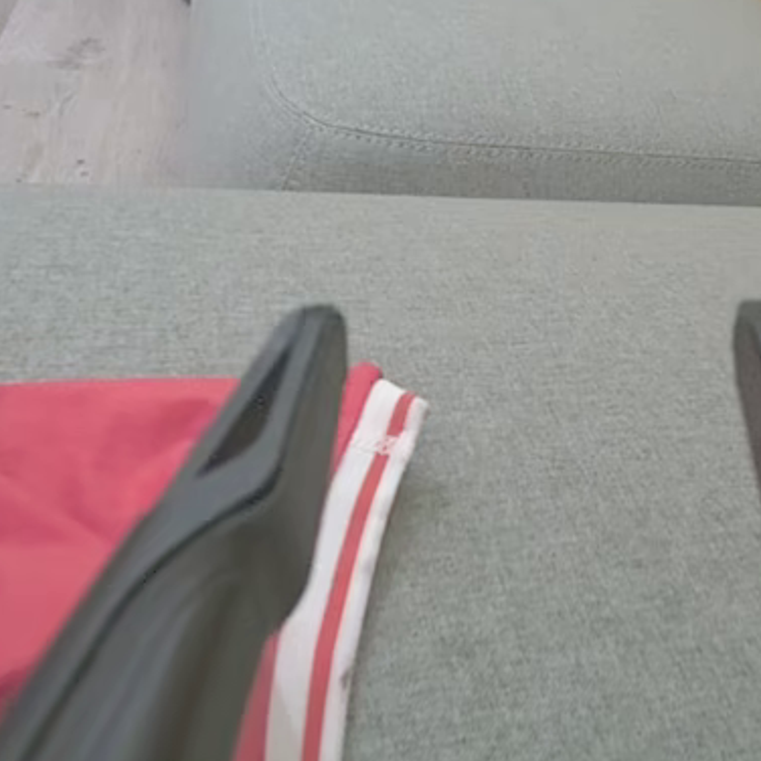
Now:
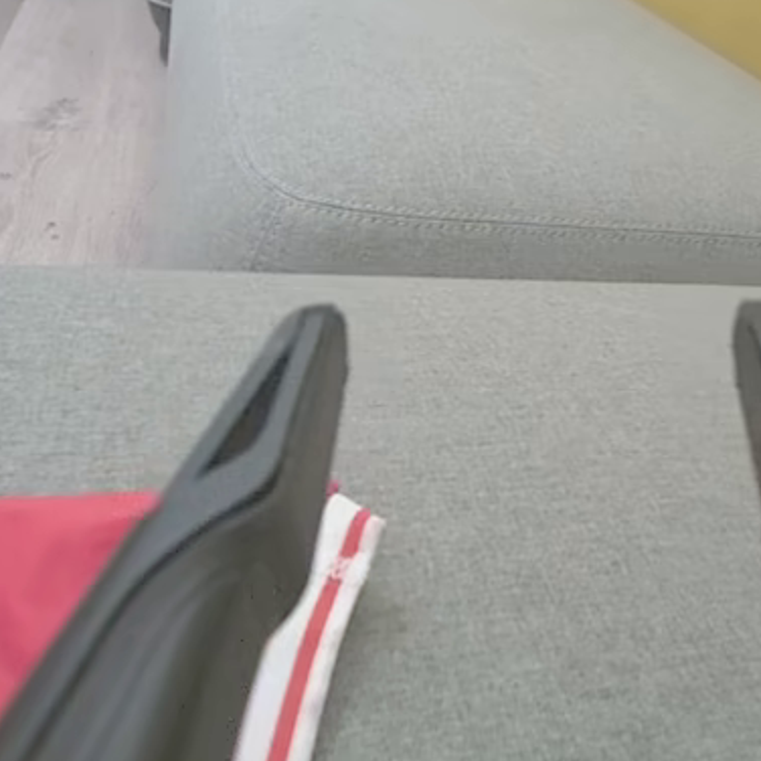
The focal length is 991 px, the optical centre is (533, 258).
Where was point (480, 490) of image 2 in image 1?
[515, 384]
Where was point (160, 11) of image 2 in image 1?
out of view
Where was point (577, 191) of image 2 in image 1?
[603, 117]
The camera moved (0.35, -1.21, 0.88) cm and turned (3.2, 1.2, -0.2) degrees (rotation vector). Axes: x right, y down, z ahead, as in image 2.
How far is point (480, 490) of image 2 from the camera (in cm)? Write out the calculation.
Match in image 1: (515, 384)
Lens distortion: small
Without the rotation = (515, 384) rotated by (-3.2, -1.2, 0.2) degrees = (493, 441)
Shift in y = 441 − 490 = -49 px
Pixels from centre = 441 − 258 = 183 px
Depth = (focal length × move down − pixels from centre × move ahead) / shift = (991 × (-1.21) − 183 × 0.88) / (-49) = (-1199.11 − 161.04) / (-49) = -1360.15 / (-49) = 27.8 cm
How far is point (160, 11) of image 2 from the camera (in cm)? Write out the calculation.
Match in image 1: out of view, so can't triangulate
Estimated depth ≈ 164.1 cm
